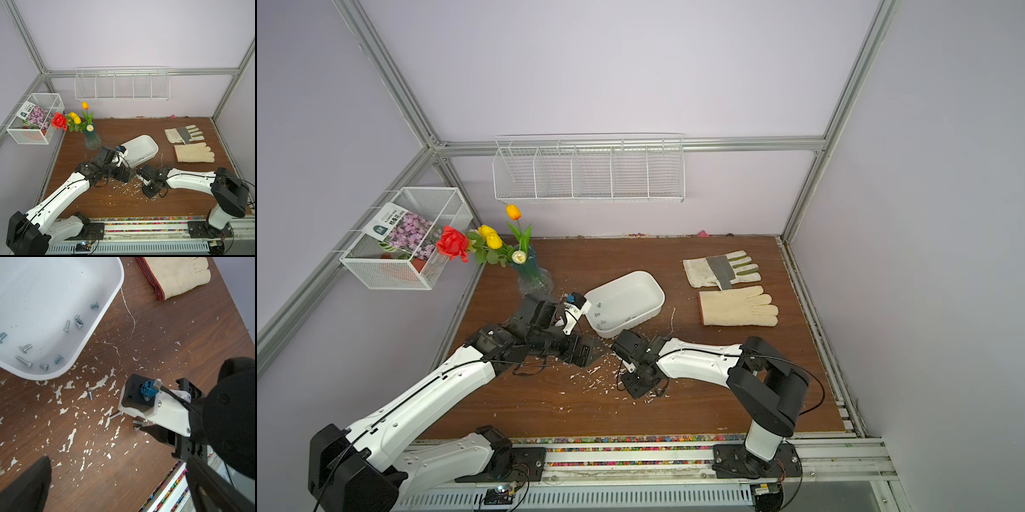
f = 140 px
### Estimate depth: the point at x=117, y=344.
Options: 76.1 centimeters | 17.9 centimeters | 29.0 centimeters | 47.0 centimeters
29.0 centimeters

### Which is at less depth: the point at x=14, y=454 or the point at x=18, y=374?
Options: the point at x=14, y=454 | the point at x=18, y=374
the point at x=18, y=374

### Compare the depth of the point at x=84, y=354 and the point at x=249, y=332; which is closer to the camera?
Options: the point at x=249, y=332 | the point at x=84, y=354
the point at x=84, y=354

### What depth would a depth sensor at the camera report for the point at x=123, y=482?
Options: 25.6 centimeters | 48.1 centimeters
25.6 centimeters

